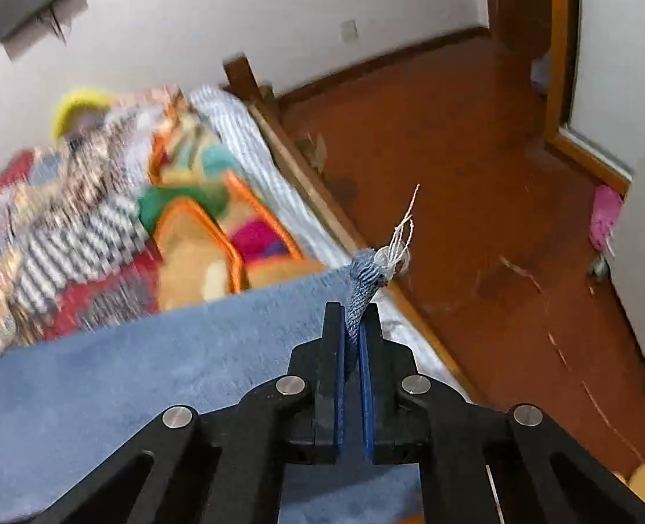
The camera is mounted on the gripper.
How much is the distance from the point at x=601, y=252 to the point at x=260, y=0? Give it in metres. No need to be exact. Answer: approx 1.54 m
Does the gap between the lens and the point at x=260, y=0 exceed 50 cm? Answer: Yes.
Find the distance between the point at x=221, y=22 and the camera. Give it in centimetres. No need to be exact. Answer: It's 121 cm away.
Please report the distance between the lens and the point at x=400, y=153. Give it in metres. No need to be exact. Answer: It's roughly 1.17 m from the lens.
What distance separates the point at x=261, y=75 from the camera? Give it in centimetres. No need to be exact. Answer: Looks like 147 cm.
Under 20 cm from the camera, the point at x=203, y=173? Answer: No.
